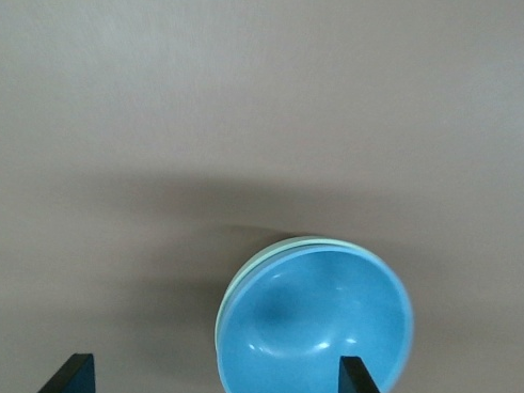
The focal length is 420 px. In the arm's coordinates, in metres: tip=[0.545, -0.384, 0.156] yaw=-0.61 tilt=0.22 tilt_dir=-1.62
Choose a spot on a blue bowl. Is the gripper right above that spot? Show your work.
Blue bowl: pixel (315, 338)
Spot straight below the gripper: (206, 234)
Gap right in the image ≈ 0.084 m
Gap up in the image ≈ -0.089 m
Image right, in the arm's axes = (cos(yaw), sin(yaw)) = (cos(-0.61), sin(-0.61)) = (0.820, -0.573)
Image up, in the arm's axes = (-sin(yaw), cos(yaw)) = (0.573, 0.820)
Move = gap right × image right + gap up × image up = 0.084 × (0.820, -0.573) + (-0.089) × (0.573, 0.820) = (0.018, -0.121) m
Target = tip + move = (0.545, -0.384) + (0.018, -0.121) = (0.563, -0.505) m
Distance to move = √(0.018² + (-0.121)²) = 0.122 m
Lined up (within 0.02 m)? 0.122 ≥ 0.02, so no
